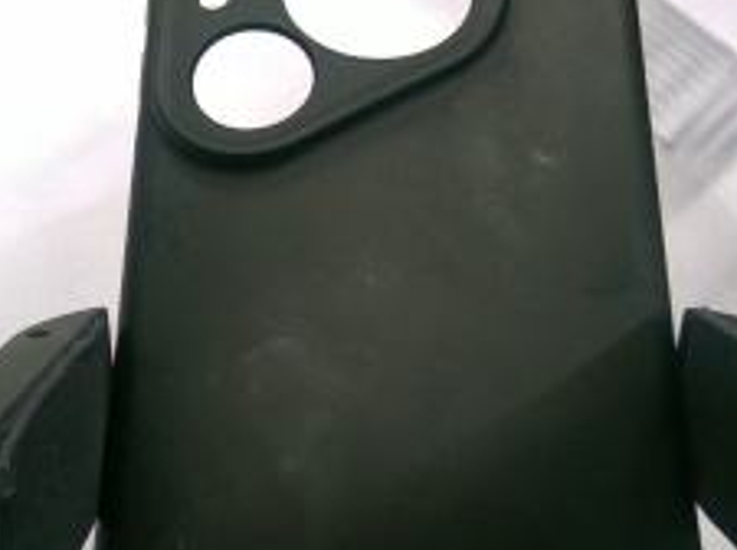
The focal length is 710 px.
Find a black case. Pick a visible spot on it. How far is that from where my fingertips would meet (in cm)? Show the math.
Where the fingertips would meet: at (381, 353), depth ≈ 11.2 cm
Black case: at (397, 548), depth ≈ 8.5 cm
Forward = object depth − fingertip depth = 8.5 − 11.2 = -2.7 cm
Right of the fingertips ≈ 0.0 cm
Down from the fingertips ≈ 2.3 cm
Straight-line distance = √(forward² + right² + down²) = √((-2.7)² + 0.0² + 2.3²) = 3.5 cm
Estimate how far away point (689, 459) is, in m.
0.09
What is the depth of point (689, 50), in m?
0.32
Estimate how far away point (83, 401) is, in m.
0.08
